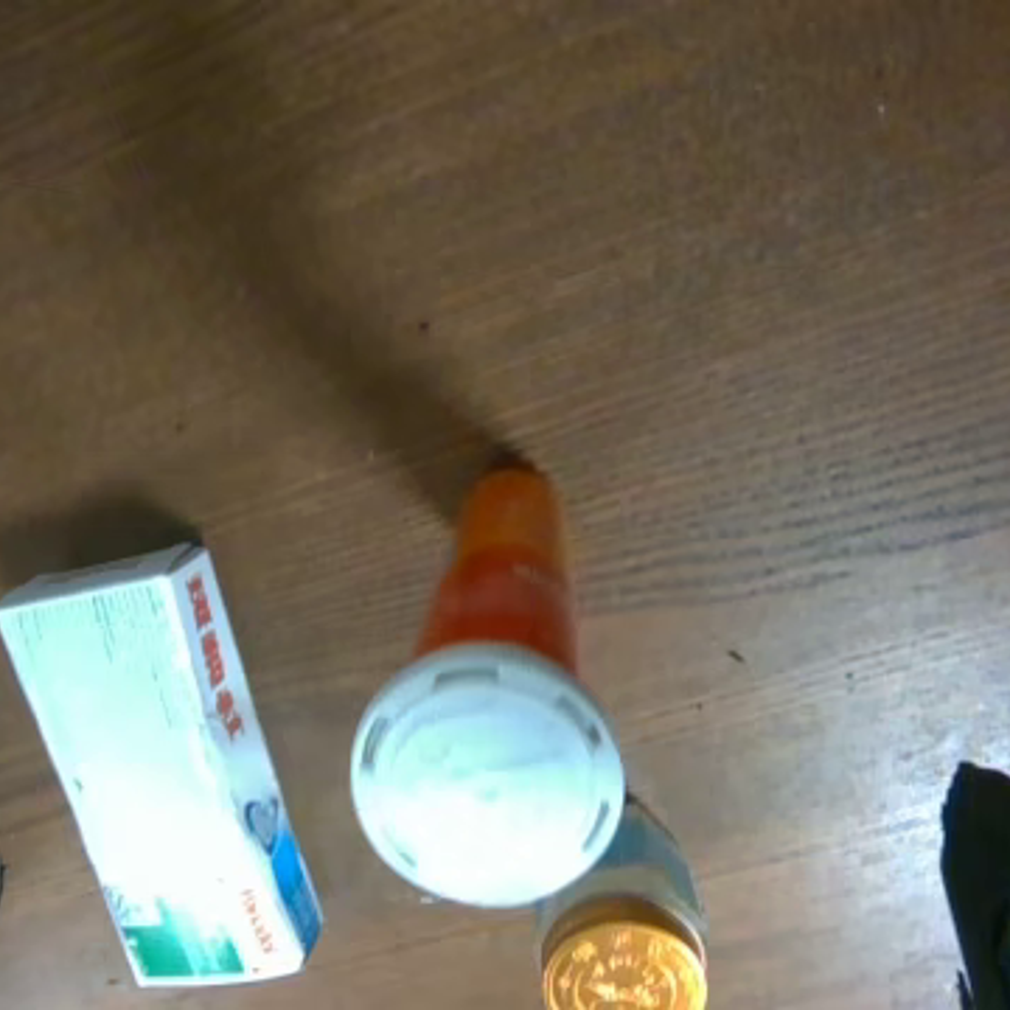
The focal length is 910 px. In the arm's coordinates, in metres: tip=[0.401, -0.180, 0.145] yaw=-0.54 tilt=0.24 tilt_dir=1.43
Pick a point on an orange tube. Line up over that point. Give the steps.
Orange tube: pixel (506, 587)
Spot straight below the gripper: (445, 755)
Gap right in the image ≈ 0.006 m
Gap up in the image ≈ 0.011 m
Image right, in the arm's axes = (cos(yaw), sin(yaw)) = (cos(-0.54), sin(-0.54)) = (0.858, -0.514)
Image up, in the arm's axes = (-sin(yaw), cos(yaw)) = (0.514, 0.858)
Move = gap right × image right + gap up × image up = 0.006 × (0.858, -0.514) + 0.011 × (0.514, 0.858) = (0.011, 0.006) m
Goal = tip + move = (0.401, -0.180) + (0.011, 0.006) = (0.412, -0.174) m
Length of the move = √(0.011² + 0.006²) = 0.013 m
Lined up before moving (within 0.02 m)? 0.013 < 0.02, so yes
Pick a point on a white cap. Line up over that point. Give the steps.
White cap: pixel (486, 758)
Spot straight below the gripper: (445, 755)
Gap right in the image ≈ 0.005 m
Gap up in the image ≈ -0.001 m
Image right, in the arm's axes = (cos(yaw), sin(yaw)) = (cos(-0.54), sin(-0.54)) = (0.858, -0.514)
Image up, in the arm's axes = (-sin(yaw), cos(yaw)) = (0.514, 0.858)
Move = gap right × image right + gap up × image up = 0.005 × (0.858, -0.514) + (-0.001) × (0.514, 0.858) = (0.004, -0.003) m
Goal = tip + move = (0.401, -0.180) + (0.004, -0.003) = (0.405, -0.183) m
Length of the move = √(0.004² + (-0.003)²) = 0.005 m
Lined up before moving (within 0.02 m)? 0.005 < 0.02, so yes
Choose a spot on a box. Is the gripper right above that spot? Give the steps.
Box: pixel (119, 641)
Spot straight below the gripper: (445, 755)
Gap right in the image ≈ -0.093 m
Gap up in the image ≈ -0.029 m (measured parallel to the ground, though from here the point appears above the landing spot)
Image right, in the arm's axes = (cos(yaw), sin(yaw)) = (cos(-0.54), sin(-0.54)) = (0.858, -0.514)
Image up, in the arm's axes = (-sin(yaw), cos(yaw)) = (0.514, 0.858)
Move = gap right × image right + gap up × image up = -0.093 × (0.858, -0.514) + (-0.029) × (0.514, 0.858) = (-0.095, 0.023) m
Goal = tip + move = (0.401, -0.180) + (-0.095, 0.023) = (0.306, -0.157) m
Length of the move = √((-0.095)² + 0.023²) = 0.098 m
Lined up (within 0.02 m)? 0.098 ≥ 0.02, so no
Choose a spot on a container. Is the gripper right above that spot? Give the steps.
Container: pixel (624, 924)
Spot straight below the gripper: (445, 755)
Gap right in the image ≈ 0.034 m
Gap up in the image ≈ -0.087 m
Image right, in the arm's axes = (cos(yaw), sin(yaw)) = (cos(-0.54), sin(-0.54)) = (0.858, -0.514)
Image up, in the arm's axes = (-sin(yaw), cos(yaw)) = (0.514, 0.858)
Move = gap right × image right + gap up × image up = 0.034 × (0.858, -0.514) + (-0.087) × (0.514, 0.858) = (-0.016, -0.092) m
Goal = tip + move = (0.401, -0.180) + (-0.016, -0.092) = (0.385, -0.272) m
Length of the move = √((-0.016)² + (-0.092)²) = 0.093 m
Lined up (within 0.02 m)? 0.093 ≥ 0.02, so no
